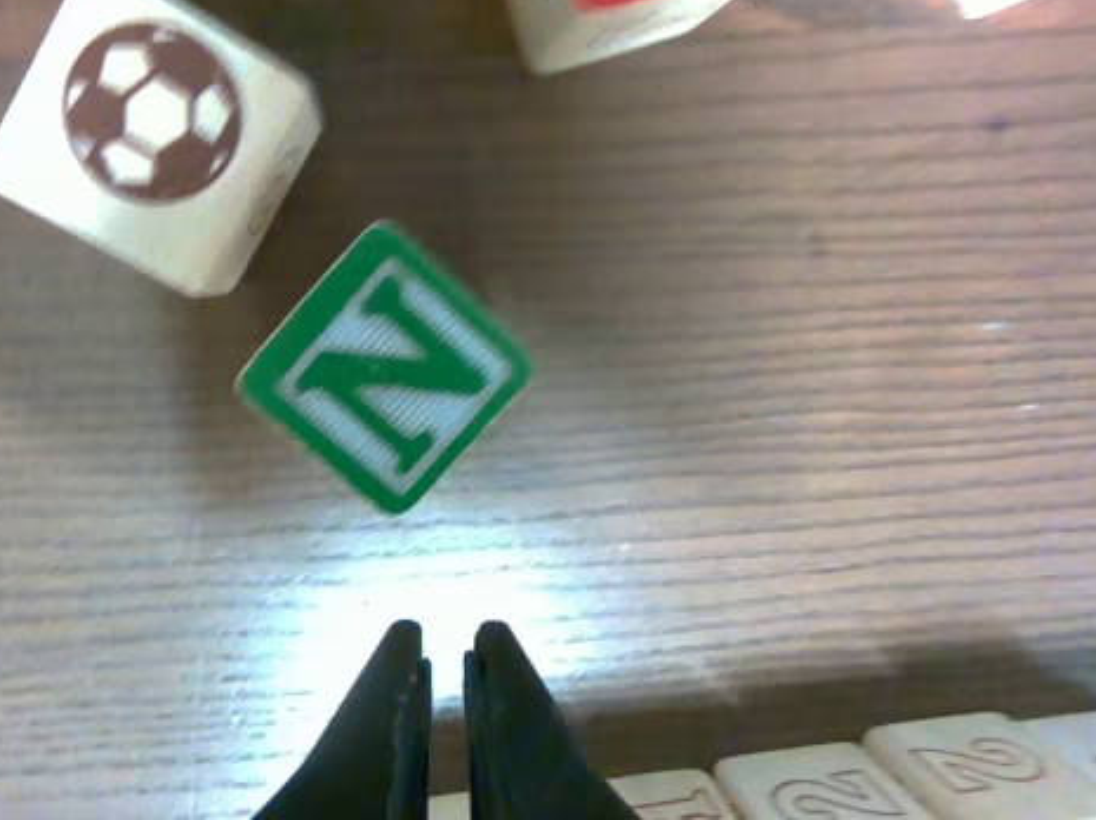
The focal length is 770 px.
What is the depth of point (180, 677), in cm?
13.5
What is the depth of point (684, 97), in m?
0.129
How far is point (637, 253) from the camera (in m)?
0.132
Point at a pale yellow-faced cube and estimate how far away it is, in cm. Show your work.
Position in the image: (161, 126)
Endpoints: (97, 244), (216, 22)
Span in pixels = sqrt((216 - 97)**2 + (244 - 22)**2) = 252 px
True span ~ 3.1 cm
Depth = focal length * true span / span in pixels = 770 * 3.1 / 252 = 9.5 cm
